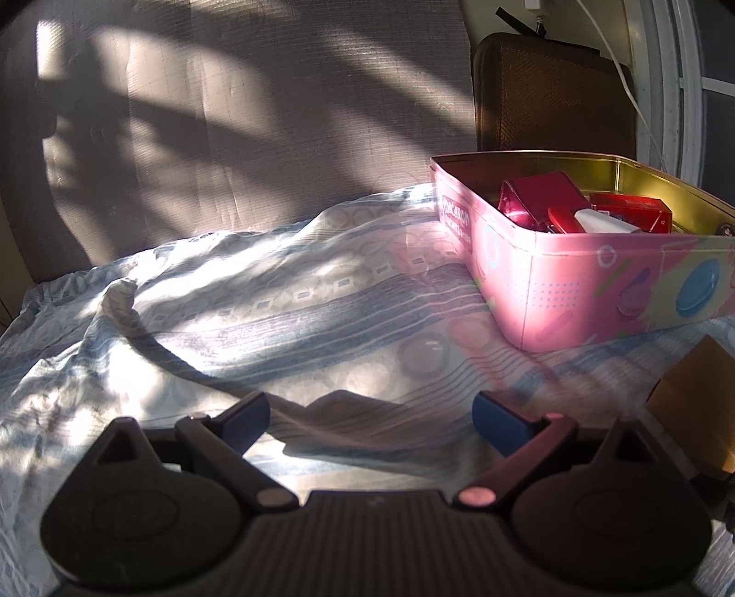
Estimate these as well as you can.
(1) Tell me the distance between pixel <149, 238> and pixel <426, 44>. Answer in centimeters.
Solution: The distance is about 45.7 centimeters.
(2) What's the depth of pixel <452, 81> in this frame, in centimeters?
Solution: 36.4 centimeters or so.
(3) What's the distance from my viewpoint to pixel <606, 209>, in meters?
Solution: About 0.254 meters from the camera.
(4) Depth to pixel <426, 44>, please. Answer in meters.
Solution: Depth: 0.333 meters.
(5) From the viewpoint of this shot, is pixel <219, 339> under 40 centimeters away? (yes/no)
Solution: yes
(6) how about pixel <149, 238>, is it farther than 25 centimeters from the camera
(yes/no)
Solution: yes
